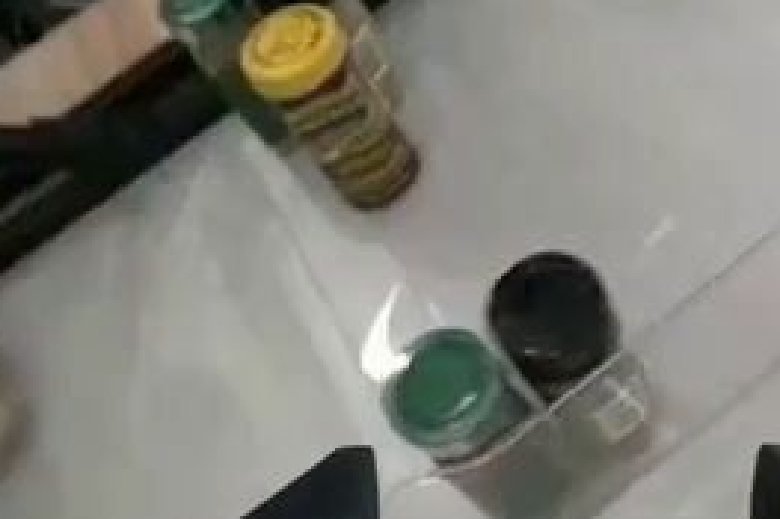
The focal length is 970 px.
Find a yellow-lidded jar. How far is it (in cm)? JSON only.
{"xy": [301, 69], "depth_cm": 43.5}
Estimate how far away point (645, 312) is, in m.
0.45
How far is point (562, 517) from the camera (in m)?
0.42
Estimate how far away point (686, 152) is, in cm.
48.1
